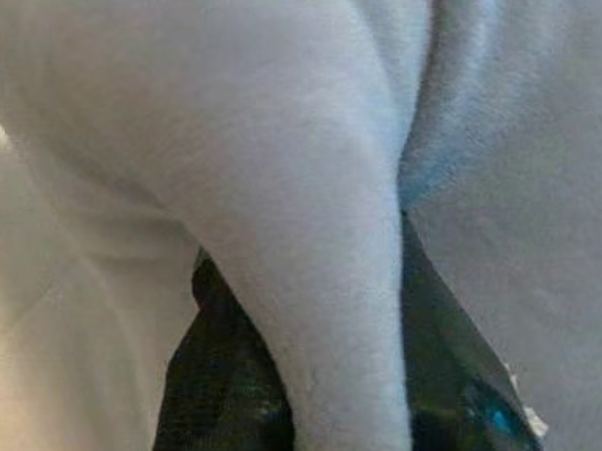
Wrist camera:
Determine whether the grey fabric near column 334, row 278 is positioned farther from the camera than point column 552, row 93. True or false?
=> False
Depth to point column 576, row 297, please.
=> 10.3 cm
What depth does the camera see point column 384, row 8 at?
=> 7.2 cm
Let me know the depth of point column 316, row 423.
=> 6.0 cm
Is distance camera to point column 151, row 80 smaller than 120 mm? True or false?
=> True
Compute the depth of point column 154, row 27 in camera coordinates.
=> 6.5 cm
